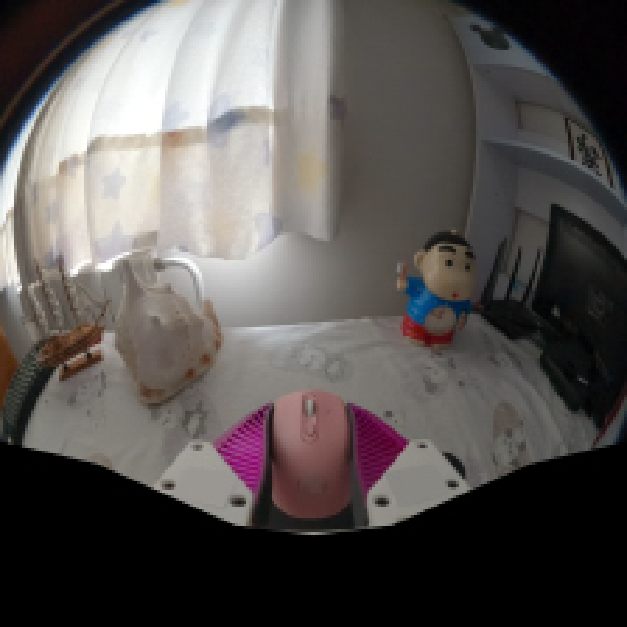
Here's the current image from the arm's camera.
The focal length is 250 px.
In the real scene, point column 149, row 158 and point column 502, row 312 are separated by 1040 millimeters, point to point.
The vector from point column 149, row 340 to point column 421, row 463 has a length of 321 millimeters.
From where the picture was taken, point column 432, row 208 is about 639 millimeters away.
